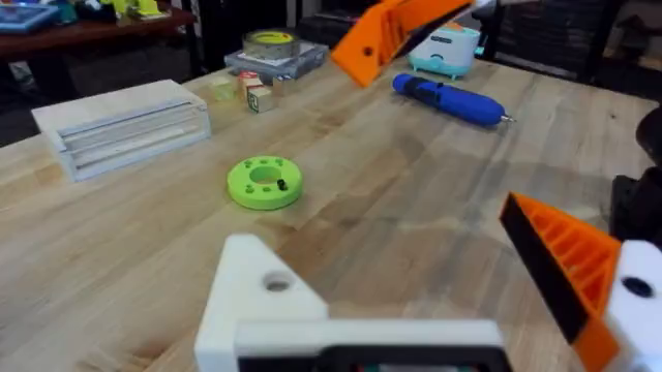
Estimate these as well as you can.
For point (543, 106) versus point (181, 285), the deeper object is point (543, 106).
Given point (401, 48) and point (421, 212), the farther one from the lens is point (421, 212).
Ranking point (462, 204) and point (479, 109) by depth, the farther comes out as point (479, 109).
Point (532, 329) is at a depth of 325 mm.
A string stretched from point (181, 285) to point (532, 329) would measure 310 mm.
A straight line from point (462, 204) to point (479, 109) would be 225 mm long.
The estimated distance from point (543, 106) to point (401, 48) is 547 mm.
